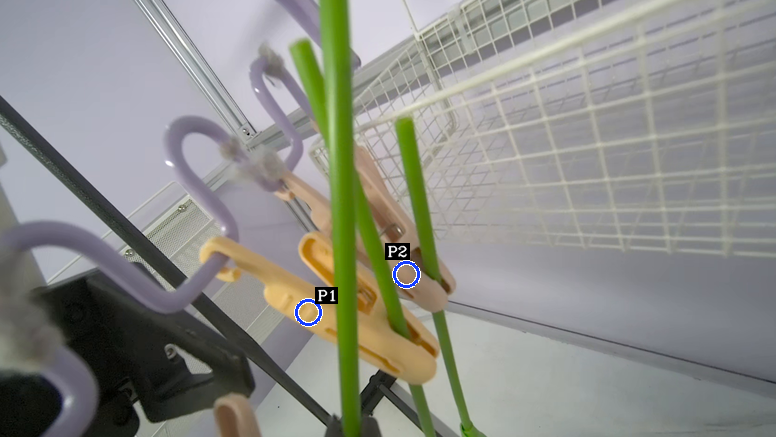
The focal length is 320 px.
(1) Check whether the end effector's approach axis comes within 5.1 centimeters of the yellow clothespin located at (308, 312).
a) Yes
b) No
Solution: a
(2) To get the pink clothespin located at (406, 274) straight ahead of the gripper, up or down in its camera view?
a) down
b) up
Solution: b
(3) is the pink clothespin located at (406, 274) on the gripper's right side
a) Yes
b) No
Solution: a
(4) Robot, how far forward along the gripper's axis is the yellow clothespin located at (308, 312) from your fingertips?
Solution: 1.3 centimeters
